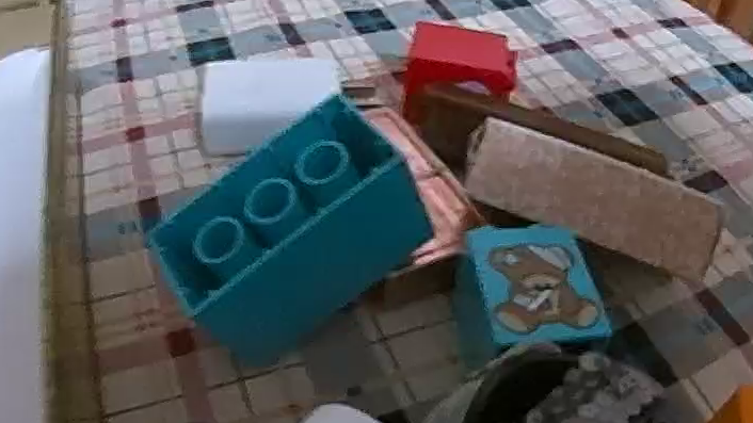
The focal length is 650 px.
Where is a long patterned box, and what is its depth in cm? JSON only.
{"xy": [590, 199], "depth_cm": 17.9}
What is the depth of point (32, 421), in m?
0.155
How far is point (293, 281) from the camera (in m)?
0.159
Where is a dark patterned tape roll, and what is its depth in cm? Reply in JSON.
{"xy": [579, 412], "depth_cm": 12.4}
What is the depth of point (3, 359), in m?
0.166
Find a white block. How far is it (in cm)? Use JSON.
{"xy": [259, 103], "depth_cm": 22.9}
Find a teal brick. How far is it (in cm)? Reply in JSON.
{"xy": [297, 237], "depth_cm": 14.9}
